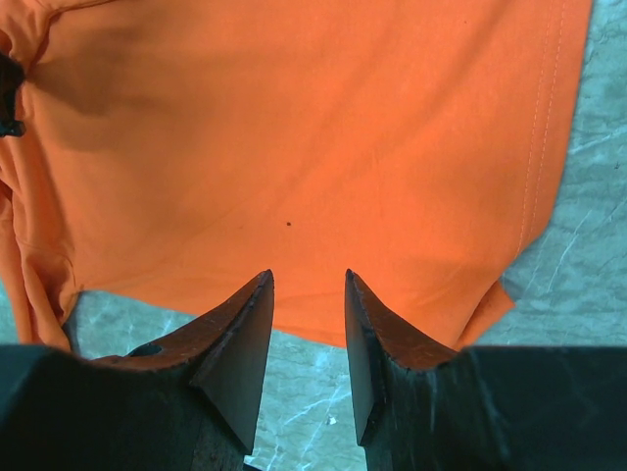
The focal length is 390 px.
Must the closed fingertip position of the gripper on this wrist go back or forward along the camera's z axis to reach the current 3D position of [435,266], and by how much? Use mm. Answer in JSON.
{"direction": "forward", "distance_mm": 89}

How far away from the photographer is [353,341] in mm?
111

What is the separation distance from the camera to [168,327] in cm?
34.0

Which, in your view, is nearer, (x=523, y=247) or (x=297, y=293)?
(x=523, y=247)

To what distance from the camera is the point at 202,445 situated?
0.07 m

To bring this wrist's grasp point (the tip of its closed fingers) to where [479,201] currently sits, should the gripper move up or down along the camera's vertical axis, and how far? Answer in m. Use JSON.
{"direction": "up", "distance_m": 0.037}

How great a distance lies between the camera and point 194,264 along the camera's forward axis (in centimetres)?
31.4

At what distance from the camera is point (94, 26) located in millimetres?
309

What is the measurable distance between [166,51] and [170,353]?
0.28 metres

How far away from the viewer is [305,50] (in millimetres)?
246

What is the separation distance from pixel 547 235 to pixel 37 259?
1.376 ft

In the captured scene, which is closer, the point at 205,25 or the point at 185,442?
the point at 185,442

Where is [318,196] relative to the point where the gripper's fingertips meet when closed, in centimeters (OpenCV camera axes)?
(0.4, -4.3, 11.2)

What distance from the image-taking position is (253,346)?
0.365 feet

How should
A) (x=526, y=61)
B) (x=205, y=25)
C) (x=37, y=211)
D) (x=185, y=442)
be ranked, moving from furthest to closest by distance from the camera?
(x=37, y=211) → (x=205, y=25) → (x=526, y=61) → (x=185, y=442)

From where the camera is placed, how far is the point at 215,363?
0.242 feet

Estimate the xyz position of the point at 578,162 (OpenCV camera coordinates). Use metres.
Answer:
(0.135, -0.037, 0.200)

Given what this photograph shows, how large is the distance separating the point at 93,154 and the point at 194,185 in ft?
0.37

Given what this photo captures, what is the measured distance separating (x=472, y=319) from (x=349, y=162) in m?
0.12

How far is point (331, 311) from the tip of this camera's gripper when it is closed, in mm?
129

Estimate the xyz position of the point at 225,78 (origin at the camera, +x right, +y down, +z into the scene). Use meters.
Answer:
(-0.068, -0.110, 0.271)

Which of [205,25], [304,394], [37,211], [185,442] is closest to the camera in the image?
[185,442]

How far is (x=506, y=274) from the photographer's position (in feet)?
0.74

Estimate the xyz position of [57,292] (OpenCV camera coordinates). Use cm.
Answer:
(-25.8, 5.8, 37.3)

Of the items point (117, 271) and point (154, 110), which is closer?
point (154, 110)

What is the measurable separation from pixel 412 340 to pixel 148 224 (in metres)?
0.30

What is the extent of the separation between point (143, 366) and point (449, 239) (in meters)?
0.20
